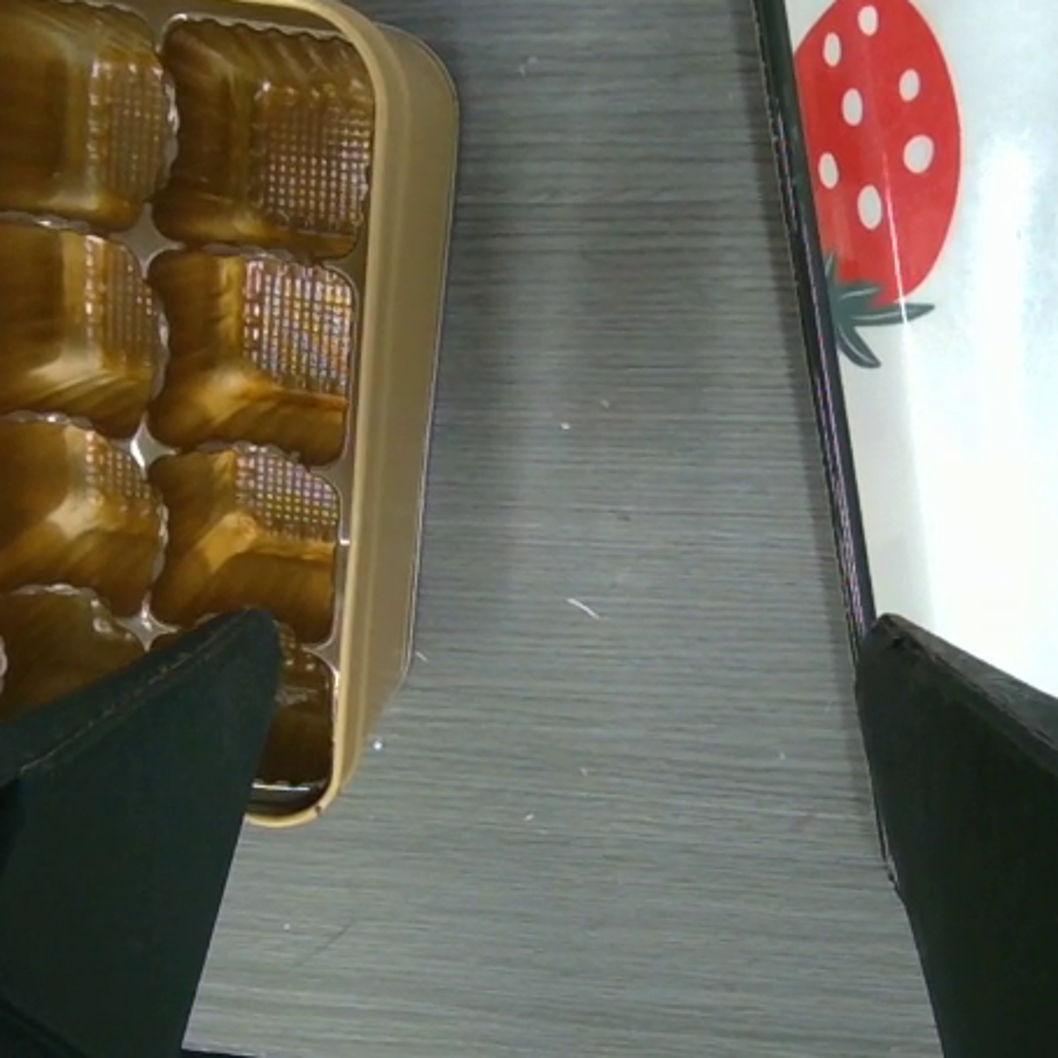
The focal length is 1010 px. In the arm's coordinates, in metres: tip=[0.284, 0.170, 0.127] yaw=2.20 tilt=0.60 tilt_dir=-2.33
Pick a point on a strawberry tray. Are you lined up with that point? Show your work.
Strawberry tray: at (1038, 236)
Spot straight below the gripper: (618, 457)
Error right in the picture ≈ 0.096 m
Error up in the picture ≈ 0.055 m
Picture right, in the arm's axes = (cos(yaw), sin(yaw)) = (cos(2.20), sin(2.20)) = (-0.589, 0.808)
Picture up, in the arm's axes = (-sin(yaw), cos(yaw)) = (-0.808, -0.589)
Move = error right · picture right + error up · picture up = 0.096 · (-0.589, 0.808) + 0.055 · (-0.808, -0.589) = (-0.101, 0.045) m
New position = tip + move = (0.284, 0.170) + (-0.101, 0.045) = (0.183, 0.215) m
Distance to move = √((-0.101)² + 0.045²) = 0.111 m
Lined up (within 0.02 m)? 0.111 ≥ 0.02, so no
